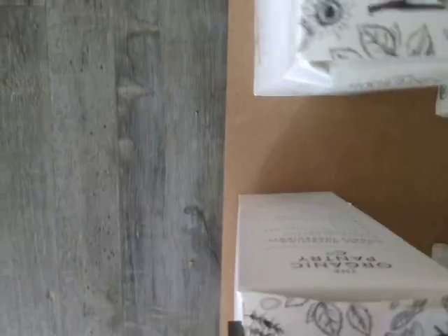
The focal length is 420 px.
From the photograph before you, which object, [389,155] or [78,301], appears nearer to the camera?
[389,155]

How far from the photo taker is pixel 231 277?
309 mm

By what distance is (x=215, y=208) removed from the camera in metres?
0.377

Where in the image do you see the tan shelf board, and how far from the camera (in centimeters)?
(329, 147), 29.7 centimeters

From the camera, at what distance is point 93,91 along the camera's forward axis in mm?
358

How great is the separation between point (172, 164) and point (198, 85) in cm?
7.2

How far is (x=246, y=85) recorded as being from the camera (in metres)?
0.292

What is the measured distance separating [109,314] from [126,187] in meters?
0.119

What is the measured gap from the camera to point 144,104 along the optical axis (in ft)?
1.186

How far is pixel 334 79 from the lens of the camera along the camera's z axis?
0.401ft

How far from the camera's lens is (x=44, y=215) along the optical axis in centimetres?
37.1

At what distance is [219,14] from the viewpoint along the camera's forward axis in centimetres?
35.4

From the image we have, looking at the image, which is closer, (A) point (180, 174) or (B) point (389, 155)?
(B) point (389, 155)

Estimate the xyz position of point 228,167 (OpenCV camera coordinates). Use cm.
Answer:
(-0.2, -0.6, 30.1)

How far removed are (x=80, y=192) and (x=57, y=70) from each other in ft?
0.343

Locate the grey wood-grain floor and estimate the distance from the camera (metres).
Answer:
(106, 169), 0.368 metres

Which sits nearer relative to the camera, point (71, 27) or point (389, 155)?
point (389, 155)

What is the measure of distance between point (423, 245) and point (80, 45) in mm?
309

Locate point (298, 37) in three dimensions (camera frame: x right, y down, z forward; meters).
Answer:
(0.018, -0.037, 0.113)
